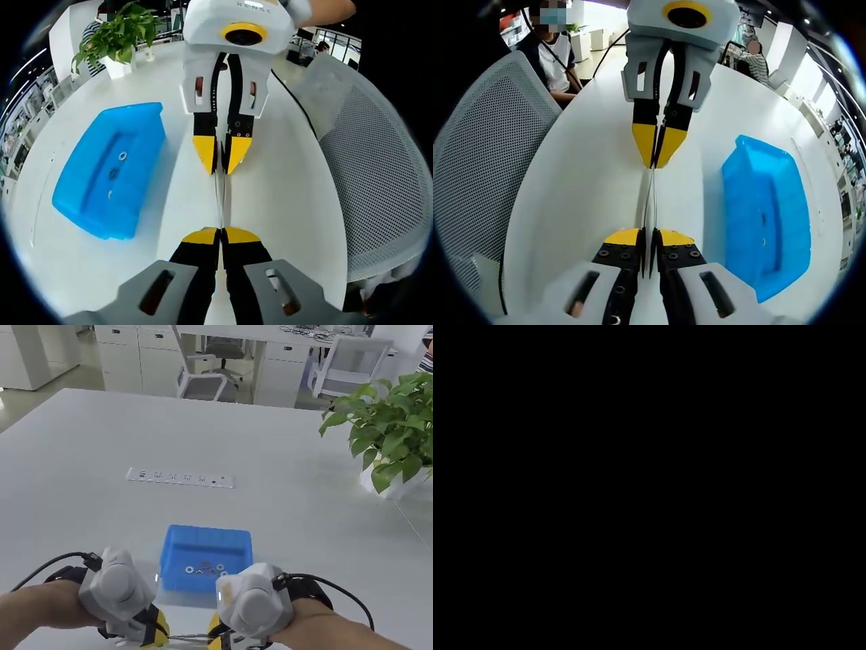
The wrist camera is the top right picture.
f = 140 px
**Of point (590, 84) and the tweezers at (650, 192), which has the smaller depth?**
The tweezers at (650, 192).

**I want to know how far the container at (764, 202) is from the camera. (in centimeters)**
14.6 centimeters.

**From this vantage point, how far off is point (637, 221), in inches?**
5.0 inches.

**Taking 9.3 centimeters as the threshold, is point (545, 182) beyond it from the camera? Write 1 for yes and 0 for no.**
1

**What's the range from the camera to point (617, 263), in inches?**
2.4 inches.

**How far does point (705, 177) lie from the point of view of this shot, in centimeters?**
16.1 centimeters.

